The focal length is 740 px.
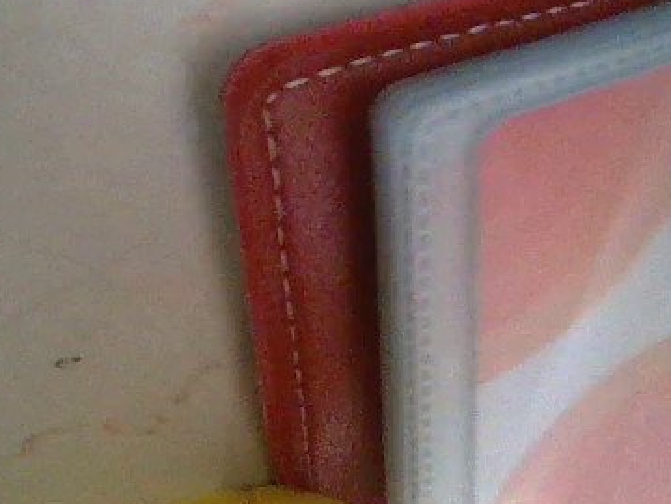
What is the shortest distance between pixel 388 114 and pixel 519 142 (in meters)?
0.016

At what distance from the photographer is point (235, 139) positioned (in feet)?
0.198

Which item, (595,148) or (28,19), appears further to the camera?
(595,148)

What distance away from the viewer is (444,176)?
69mm

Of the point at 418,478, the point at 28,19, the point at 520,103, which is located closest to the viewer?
the point at 28,19

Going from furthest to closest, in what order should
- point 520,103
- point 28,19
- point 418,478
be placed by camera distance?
point 418,478, point 520,103, point 28,19

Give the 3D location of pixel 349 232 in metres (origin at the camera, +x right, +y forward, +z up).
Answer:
(0.001, 0.071, 0.002)

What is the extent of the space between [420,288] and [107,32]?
0.130ft

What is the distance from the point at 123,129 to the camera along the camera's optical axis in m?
0.057

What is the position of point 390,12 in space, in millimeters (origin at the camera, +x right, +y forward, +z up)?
(4, 62, 20)

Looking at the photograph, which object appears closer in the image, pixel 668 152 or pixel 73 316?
pixel 73 316

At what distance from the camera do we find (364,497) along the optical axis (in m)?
0.091

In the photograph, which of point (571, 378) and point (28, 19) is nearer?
point (28, 19)

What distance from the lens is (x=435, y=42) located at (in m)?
0.064

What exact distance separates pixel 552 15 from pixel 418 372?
0.039 meters

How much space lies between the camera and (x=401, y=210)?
6.9 cm

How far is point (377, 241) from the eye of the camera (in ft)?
0.240

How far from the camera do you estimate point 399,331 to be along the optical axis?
3.08 inches

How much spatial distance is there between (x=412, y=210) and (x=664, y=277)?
4.4 centimetres

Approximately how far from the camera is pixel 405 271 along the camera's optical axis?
0.074 m

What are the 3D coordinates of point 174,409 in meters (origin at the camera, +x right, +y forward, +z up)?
(-0.016, 0.073, -0.016)

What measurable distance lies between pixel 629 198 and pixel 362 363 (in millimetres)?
35
